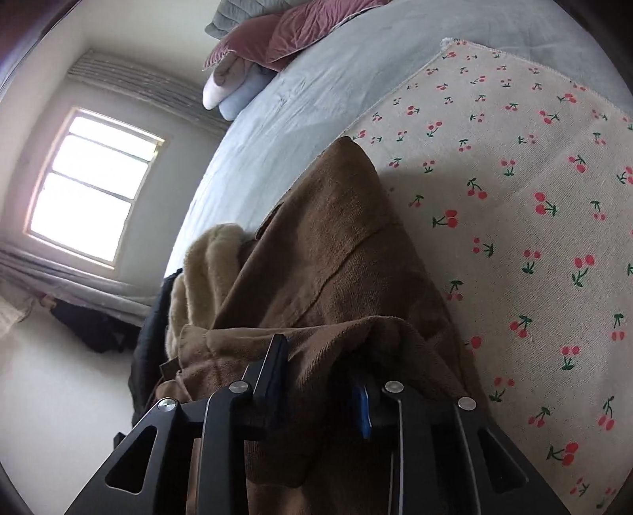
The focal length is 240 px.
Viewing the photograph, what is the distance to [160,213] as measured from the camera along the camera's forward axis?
1.822m

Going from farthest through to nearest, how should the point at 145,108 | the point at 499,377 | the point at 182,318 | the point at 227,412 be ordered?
the point at 145,108, the point at 182,318, the point at 499,377, the point at 227,412

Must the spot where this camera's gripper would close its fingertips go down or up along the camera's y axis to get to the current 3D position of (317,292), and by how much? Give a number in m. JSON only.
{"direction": "up", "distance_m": 0.029}

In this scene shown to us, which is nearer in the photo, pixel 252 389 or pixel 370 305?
pixel 252 389

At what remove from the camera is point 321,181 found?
0.515 feet

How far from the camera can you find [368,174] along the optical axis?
14.6 cm

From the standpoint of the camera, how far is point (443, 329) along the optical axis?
10.4cm

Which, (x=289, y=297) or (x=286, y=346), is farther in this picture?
(x=289, y=297)

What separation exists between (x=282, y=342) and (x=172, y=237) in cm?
228.1

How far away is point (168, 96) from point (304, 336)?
8.218 ft

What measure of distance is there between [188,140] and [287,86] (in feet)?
5.789

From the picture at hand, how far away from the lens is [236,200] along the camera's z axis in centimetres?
52.2

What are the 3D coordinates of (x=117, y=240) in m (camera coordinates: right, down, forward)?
(-1.805, -0.355, 1.658)

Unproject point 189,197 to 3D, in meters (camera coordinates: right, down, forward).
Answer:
(-1.168, -0.750, 1.943)

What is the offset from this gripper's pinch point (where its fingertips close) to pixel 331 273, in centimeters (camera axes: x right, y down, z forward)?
(0.7, -3.9, 0.4)

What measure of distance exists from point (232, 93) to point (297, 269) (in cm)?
136.2

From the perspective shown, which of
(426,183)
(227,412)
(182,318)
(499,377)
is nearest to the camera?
(227,412)

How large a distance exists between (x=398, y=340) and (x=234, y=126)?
1364mm

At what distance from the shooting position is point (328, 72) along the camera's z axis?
38.9 centimetres

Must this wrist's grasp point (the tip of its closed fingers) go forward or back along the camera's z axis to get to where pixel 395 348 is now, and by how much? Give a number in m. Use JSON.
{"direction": "back", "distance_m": 0.032}

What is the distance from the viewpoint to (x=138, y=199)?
1.677 meters

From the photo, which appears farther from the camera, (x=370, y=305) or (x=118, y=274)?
(x=118, y=274)

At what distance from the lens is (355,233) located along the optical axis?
0.128 m

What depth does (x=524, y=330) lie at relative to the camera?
81 mm

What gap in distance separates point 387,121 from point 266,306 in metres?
0.203

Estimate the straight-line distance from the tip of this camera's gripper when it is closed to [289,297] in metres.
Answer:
0.048

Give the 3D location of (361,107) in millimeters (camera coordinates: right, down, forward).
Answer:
(57, -218, 253)
